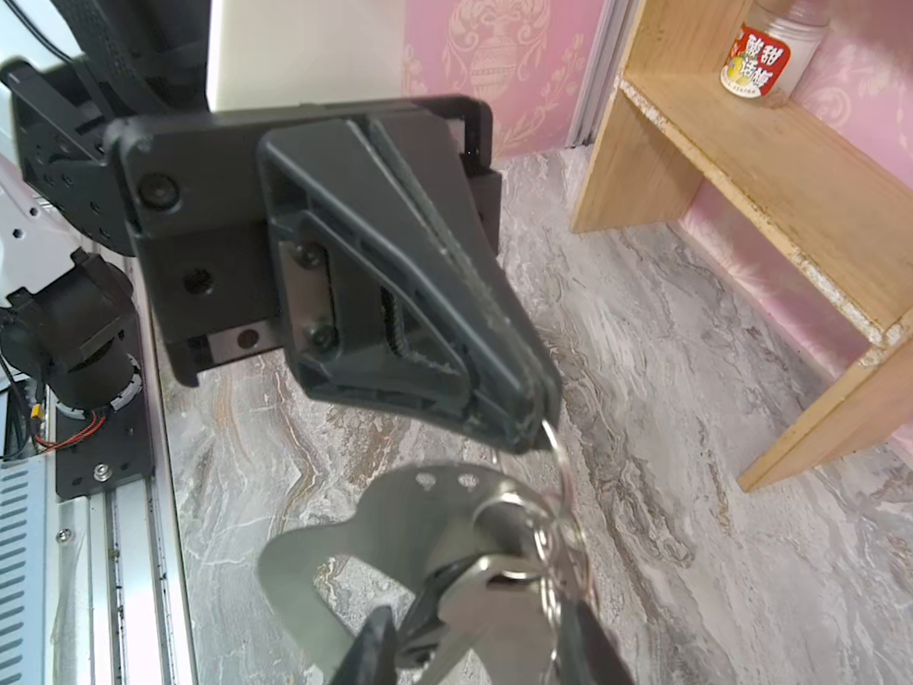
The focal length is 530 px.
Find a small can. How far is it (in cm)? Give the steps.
Position in the image: (777, 42)
Endpoints: (738, 33), (806, 66)
Span in the image = √((806 - 738)² + (66 - 33)²) = 76 px
Physical span ≈ 8.0 cm
Distance from the camera = focal length · physical span / span in the image = 530 · 8.0 / 76 = 55.8 cm
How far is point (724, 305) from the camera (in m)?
0.71
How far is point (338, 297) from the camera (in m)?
0.13
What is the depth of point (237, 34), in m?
0.12
